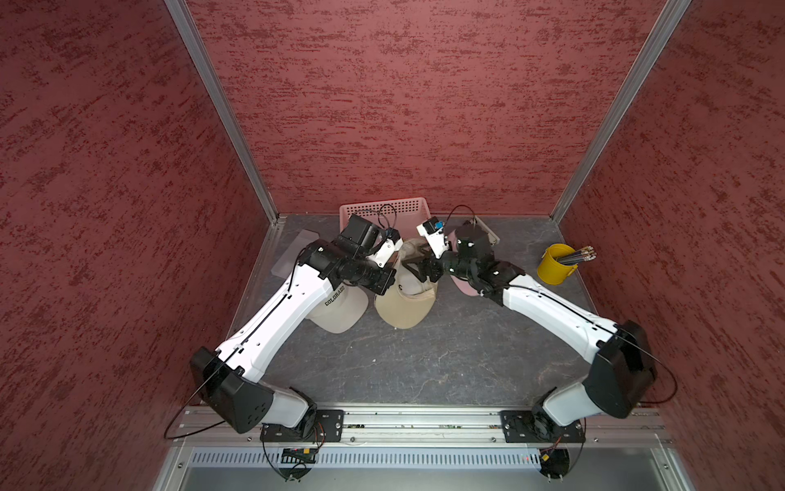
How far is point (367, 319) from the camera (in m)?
0.95
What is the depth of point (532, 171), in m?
1.11
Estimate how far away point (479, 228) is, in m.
0.63
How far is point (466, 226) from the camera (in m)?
0.65
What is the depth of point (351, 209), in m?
1.17
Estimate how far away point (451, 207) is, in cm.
124.8
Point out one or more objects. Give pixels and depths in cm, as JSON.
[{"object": "yellow pencil cup", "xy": [553, 271], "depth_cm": 97.4}]
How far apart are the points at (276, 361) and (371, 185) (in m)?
0.68
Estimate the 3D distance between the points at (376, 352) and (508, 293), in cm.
48.0
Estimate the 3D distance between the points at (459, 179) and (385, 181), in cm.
28.4
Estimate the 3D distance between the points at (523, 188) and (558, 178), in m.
0.13
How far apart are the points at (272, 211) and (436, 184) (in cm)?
68.2
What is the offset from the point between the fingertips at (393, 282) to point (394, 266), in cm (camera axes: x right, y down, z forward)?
0.5, -3.9, -1.4
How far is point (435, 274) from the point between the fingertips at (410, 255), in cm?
10.7
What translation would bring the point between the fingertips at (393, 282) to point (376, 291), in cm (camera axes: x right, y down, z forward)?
-3.4, 0.6, -10.2
